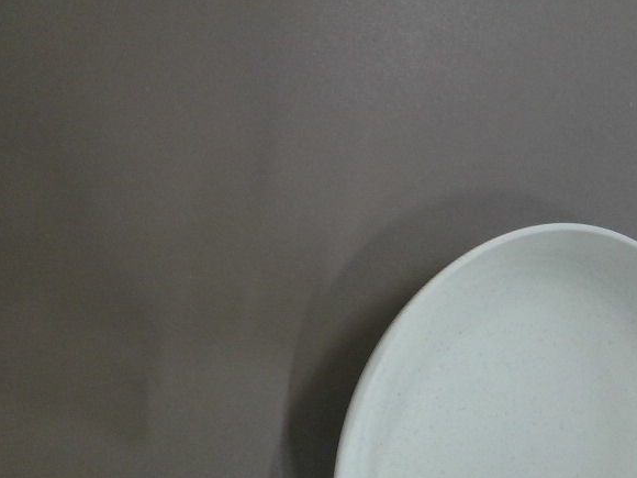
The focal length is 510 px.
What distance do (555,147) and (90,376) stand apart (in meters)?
0.219

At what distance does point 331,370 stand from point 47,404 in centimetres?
10.1

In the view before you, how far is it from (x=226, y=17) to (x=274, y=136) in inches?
1.88

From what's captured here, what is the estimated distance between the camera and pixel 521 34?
237 mm

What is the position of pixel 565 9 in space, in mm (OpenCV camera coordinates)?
(117, -109, 245)

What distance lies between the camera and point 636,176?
0.255m

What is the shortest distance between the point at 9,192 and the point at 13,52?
0.047m

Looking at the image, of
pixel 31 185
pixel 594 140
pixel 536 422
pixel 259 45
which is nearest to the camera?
pixel 31 185

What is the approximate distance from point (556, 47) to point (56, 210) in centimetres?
22.8

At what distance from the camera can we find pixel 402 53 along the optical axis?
0.713ft

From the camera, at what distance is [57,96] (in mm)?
174

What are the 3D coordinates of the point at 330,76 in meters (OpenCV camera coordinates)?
(0.005, -0.065, 0.207)

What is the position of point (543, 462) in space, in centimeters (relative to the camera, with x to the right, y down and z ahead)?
(10.0, 10.0, 22.8)

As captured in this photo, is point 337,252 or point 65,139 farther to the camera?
point 337,252

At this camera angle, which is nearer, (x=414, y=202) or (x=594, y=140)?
(x=414, y=202)

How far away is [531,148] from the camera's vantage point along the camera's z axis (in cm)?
23.6

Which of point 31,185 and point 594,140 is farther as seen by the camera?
point 594,140

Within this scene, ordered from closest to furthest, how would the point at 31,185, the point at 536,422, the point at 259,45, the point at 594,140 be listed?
the point at 31,185
the point at 259,45
the point at 536,422
the point at 594,140

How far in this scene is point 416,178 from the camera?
0.217m

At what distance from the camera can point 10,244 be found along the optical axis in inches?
6.61

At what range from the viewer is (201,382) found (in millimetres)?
186

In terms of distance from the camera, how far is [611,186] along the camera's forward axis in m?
0.250
